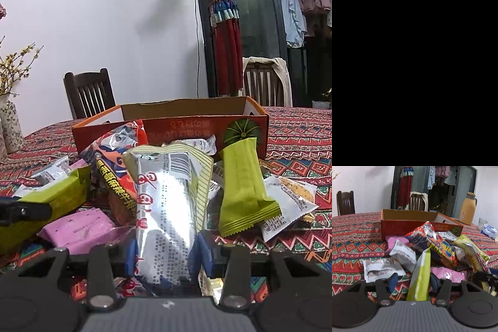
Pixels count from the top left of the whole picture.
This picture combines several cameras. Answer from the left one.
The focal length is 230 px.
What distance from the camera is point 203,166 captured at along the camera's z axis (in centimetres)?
17.9

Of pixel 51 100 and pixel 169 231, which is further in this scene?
pixel 51 100

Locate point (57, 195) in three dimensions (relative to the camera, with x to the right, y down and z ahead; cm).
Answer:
(-11.0, 2.8, 20.9)

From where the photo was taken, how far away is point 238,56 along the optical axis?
1437mm

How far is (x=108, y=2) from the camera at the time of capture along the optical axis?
1.316 metres

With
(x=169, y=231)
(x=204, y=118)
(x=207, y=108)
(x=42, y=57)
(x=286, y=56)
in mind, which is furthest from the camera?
(x=286, y=56)

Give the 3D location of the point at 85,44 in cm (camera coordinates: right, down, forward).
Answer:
(-46.9, -71.8, 112.6)

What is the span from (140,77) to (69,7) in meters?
1.038

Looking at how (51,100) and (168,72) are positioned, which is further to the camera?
(168,72)

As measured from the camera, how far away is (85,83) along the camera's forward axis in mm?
1124

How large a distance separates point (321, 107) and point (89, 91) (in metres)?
3.559

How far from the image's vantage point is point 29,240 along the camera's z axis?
207 mm

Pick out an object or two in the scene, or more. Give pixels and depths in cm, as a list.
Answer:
- green packet (65, 193): 21.8 cm
- box (199, 120): 31.9 cm

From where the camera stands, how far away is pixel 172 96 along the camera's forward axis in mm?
2034

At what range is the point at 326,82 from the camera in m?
2.841

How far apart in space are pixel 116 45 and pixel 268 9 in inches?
57.86

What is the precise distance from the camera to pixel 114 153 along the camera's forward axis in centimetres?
27.1

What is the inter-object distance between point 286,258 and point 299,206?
0.403 ft
